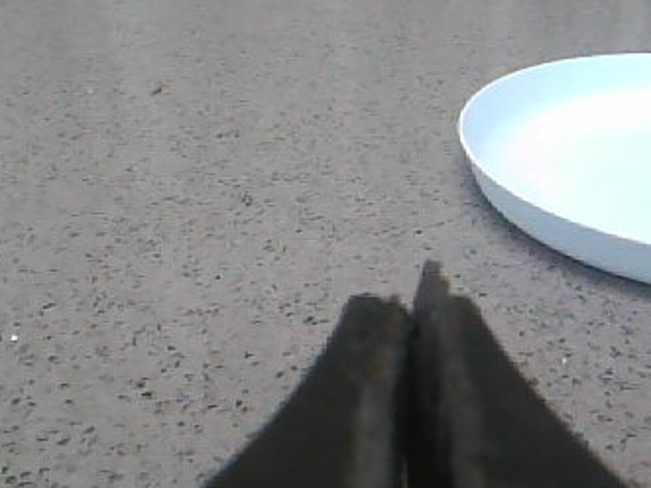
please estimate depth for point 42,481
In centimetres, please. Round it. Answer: 23 centimetres.
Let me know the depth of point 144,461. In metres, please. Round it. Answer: 0.24 metres.
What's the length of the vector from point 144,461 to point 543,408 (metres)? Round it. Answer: 0.16 metres.
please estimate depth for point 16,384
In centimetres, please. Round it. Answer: 27 centimetres.
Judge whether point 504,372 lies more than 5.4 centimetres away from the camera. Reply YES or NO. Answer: YES.
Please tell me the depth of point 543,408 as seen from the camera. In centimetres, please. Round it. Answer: 9 centimetres.
